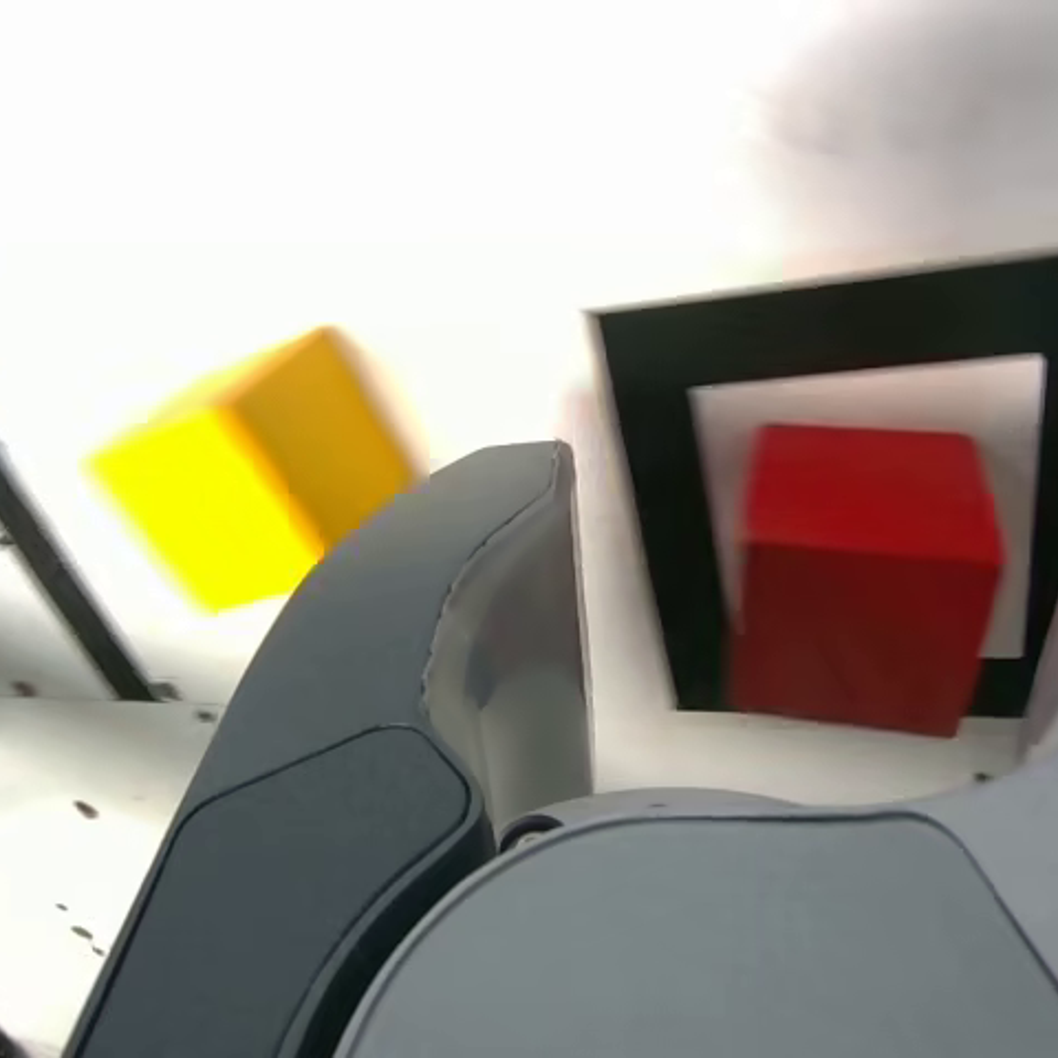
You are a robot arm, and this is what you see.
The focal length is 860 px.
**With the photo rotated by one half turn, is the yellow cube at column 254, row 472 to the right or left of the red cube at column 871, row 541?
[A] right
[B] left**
A

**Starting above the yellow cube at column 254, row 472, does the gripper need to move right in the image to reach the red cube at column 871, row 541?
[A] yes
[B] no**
A

